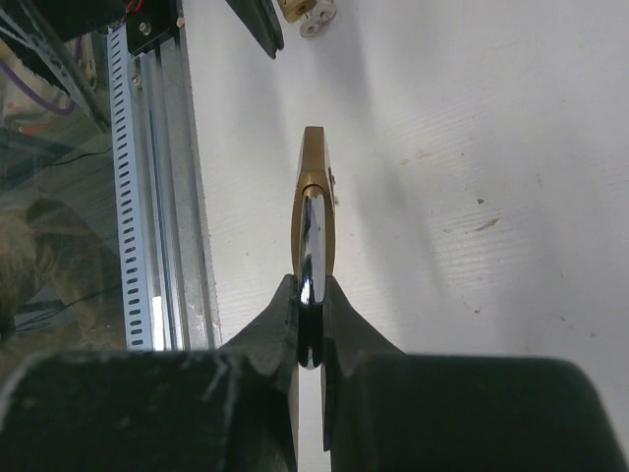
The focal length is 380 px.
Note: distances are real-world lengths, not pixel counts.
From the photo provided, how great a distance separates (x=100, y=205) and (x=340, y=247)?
680 millimetres

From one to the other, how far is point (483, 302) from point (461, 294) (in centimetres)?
1.4

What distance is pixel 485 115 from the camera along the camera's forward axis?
258mm

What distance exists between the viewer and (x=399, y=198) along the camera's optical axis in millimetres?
279

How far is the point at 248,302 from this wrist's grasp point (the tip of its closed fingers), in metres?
0.193

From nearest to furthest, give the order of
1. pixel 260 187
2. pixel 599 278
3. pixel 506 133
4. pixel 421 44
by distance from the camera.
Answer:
pixel 599 278 < pixel 506 133 < pixel 421 44 < pixel 260 187

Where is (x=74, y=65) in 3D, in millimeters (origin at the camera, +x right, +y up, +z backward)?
(-102, 73, -160)

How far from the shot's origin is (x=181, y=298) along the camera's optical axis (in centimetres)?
36.9

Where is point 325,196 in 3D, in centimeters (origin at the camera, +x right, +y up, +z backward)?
(0.4, 1.5, -13.8)

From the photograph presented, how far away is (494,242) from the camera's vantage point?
248 mm

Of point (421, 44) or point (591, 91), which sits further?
point (421, 44)

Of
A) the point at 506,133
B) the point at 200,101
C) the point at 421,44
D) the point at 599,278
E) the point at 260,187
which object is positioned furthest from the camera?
the point at 200,101

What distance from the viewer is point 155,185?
39.7 centimetres

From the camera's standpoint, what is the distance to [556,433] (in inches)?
1.19

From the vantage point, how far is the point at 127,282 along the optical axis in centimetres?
40.4

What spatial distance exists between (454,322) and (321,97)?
0.203 meters

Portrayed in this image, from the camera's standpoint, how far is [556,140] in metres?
0.237

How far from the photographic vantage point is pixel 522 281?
23.9 cm

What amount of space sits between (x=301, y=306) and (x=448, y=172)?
19.4cm

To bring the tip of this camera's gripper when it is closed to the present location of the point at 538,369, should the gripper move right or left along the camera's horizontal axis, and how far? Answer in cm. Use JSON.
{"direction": "right", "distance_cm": 2.1}

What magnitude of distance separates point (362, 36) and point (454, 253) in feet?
0.612

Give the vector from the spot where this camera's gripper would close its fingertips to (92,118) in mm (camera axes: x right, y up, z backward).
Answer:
(-95, 70, -15)

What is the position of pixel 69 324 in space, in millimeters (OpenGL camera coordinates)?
(-525, -182, -807)

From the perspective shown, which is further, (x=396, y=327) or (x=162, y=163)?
(x=162, y=163)

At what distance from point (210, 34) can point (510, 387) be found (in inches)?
16.87

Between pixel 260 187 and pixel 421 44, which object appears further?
pixel 260 187

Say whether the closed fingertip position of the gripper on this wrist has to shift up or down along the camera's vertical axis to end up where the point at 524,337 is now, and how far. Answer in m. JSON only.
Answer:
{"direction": "down", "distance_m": 0.044}
